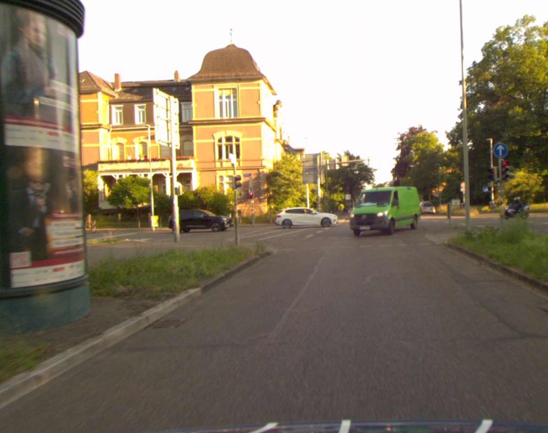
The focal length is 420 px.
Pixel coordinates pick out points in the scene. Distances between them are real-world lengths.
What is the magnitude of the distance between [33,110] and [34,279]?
2.08 m

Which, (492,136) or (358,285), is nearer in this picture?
(358,285)

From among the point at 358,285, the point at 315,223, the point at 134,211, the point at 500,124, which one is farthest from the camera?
the point at 500,124

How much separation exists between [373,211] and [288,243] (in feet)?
14.6

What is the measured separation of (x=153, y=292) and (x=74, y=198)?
244 centimetres

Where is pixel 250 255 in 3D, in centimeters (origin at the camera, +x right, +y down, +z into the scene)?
(-59, 124, 1345)

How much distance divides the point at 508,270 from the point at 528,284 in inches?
50.4

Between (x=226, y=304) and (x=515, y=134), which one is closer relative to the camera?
(x=226, y=304)

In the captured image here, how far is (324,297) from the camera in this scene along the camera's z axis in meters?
7.63

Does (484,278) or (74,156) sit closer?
(74,156)

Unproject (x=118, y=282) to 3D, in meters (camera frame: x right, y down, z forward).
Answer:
(-2.90, 1.28, 8.82)

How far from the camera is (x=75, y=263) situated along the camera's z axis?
6.38 meters

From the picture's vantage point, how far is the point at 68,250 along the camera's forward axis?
20.1 feet

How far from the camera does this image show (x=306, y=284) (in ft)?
29.4

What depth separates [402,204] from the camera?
20476 mm

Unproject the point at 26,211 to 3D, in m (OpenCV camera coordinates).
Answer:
(-2.90, -0.06, 5.68)

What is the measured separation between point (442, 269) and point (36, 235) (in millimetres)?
8058

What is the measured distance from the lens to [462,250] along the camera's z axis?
12.0 meters

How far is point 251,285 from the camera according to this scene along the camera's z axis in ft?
31.3

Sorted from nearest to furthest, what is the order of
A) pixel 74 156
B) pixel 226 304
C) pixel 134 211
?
pixel 74 156 < pixel 226 304 < pixel 134 211

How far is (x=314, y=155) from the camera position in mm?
39403

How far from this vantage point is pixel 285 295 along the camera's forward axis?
809 cm

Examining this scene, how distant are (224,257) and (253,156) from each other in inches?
1283
